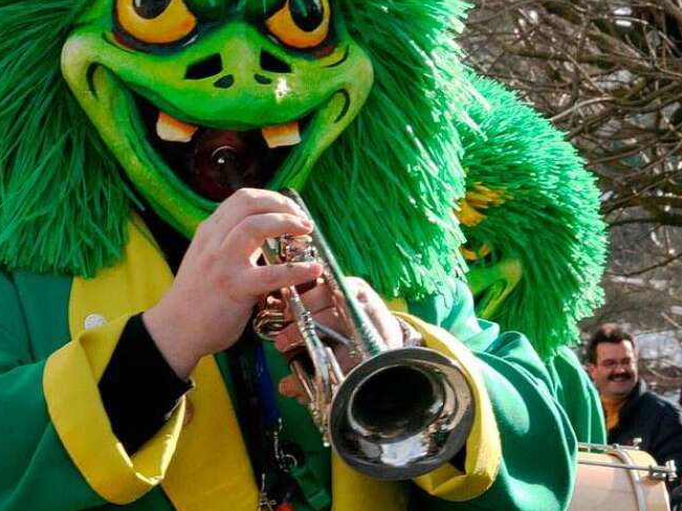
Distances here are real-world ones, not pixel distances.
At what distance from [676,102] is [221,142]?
682 cm

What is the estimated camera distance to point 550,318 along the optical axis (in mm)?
4797

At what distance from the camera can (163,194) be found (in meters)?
2.40

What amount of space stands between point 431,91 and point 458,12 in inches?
5.2

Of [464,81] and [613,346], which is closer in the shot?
[464,81]

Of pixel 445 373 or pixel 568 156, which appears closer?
pixel 445 373

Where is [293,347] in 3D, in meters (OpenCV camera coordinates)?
(-0.06, 0.12, 2.20)

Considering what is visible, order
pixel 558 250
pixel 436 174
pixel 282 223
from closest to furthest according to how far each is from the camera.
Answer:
pixel 282 223, pixel 436 174, pixel 558 250

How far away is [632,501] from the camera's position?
4796mm

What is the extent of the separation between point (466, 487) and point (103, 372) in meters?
0.49

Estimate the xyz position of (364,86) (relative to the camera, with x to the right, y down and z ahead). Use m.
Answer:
(0.03, -0.24, 2.44)

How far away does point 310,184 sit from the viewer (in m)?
2.49

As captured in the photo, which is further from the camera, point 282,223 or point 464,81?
point 464,81

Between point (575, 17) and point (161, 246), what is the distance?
671 centimetres

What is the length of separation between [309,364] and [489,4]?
650cm

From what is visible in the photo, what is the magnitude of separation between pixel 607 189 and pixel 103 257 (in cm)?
725

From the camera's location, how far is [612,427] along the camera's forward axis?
7214 millimetres

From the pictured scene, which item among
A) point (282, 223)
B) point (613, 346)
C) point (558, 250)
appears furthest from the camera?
point (613, 346)

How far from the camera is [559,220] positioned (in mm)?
4830

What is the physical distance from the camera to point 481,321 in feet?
8.63

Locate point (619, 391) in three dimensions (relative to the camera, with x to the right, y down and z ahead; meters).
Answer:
(1.16, 0.56, 7.17)

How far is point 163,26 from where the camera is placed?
2399 millimetres

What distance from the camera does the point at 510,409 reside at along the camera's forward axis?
7.66ft
